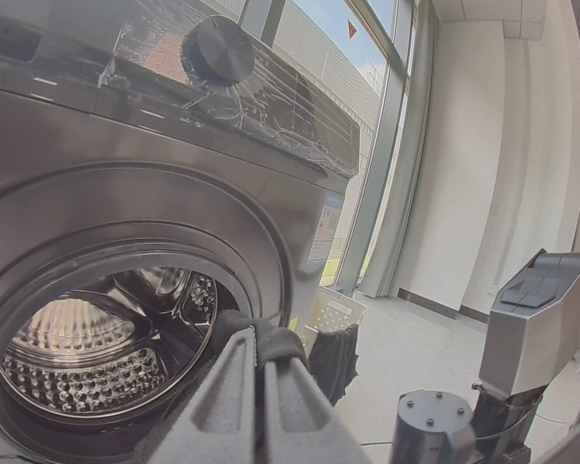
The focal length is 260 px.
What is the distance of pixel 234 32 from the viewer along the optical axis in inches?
6.77

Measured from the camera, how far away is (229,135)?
214 millimetres

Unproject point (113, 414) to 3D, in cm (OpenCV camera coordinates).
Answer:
(-24.9, 28.7, 29.4)

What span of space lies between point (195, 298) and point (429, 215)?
2261 millimetres

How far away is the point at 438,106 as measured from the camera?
2166 mm

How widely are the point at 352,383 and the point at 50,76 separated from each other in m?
1.25

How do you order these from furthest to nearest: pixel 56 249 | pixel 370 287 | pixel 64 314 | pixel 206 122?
pixel 370 287, pixel 64 314, pixel 206 122, pixel 56 249

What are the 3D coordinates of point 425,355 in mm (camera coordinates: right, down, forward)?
(796, 731, 1393)

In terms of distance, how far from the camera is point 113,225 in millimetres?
173

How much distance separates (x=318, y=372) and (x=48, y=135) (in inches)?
30.38

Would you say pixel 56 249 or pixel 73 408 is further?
pixel 73 408

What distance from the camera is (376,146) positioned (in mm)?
2025

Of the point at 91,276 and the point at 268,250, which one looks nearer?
the point at 91,276

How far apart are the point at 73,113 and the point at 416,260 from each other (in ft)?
8.47

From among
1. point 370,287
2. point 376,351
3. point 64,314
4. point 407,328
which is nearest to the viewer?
point 64,314

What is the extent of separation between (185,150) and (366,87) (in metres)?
1.93

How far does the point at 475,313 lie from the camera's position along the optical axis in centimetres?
215.4

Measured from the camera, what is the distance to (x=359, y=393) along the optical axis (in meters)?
0.97

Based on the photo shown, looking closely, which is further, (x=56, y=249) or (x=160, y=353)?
(x=160, y=353)

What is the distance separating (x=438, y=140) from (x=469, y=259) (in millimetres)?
1110

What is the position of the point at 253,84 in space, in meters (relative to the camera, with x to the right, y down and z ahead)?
(-0.031, -0.135, 0.212)

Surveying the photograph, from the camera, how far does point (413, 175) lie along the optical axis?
2.15 meters

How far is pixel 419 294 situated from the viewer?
2309 millimetres
